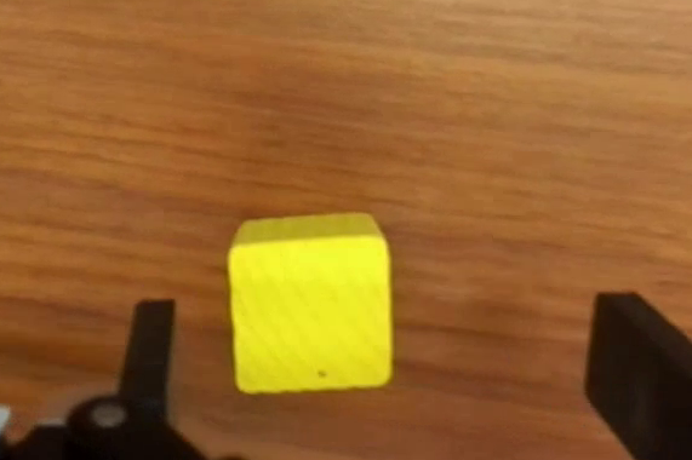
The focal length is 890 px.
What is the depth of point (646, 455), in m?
0.15
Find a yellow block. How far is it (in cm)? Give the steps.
Pixel: (308, 260)
Edges: (232, 308), (390, 298)
Apparent size = √((390 - 232)² + (308 - 298)²) = 158 px
Real size ≈ 3.2 cm
Depth = focal length × real size / apparent size = 890 × 3.2 / 158 = 18.0 cm
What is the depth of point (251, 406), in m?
0.21
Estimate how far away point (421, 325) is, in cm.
20.6
